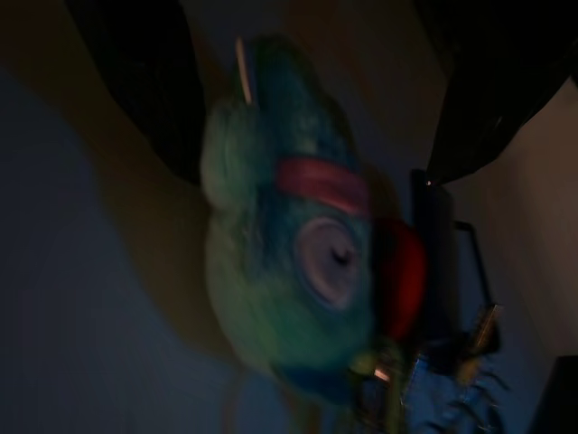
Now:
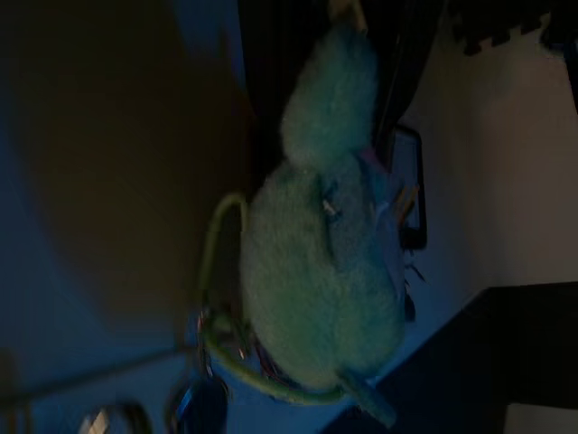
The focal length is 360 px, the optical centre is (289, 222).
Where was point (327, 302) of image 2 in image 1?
moved
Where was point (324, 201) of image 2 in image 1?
moved
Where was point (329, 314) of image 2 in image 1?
moved
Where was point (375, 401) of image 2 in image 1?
on the gripper
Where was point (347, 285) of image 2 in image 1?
moved
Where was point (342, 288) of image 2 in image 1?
moved
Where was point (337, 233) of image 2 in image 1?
moved
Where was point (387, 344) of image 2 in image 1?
on the gripper
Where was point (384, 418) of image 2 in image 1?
on the gripper
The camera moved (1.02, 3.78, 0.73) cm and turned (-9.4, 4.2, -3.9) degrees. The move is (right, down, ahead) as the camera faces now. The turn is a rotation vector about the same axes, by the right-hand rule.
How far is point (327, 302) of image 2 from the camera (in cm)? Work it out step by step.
Match in image 1: it moved, so can't triangulate
Depth by eye ≈ 6.7 cm
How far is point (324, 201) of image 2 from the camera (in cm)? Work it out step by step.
Match in image 1: it moved, so can't triangulate
Depth by eye ≈ 6.6 cm
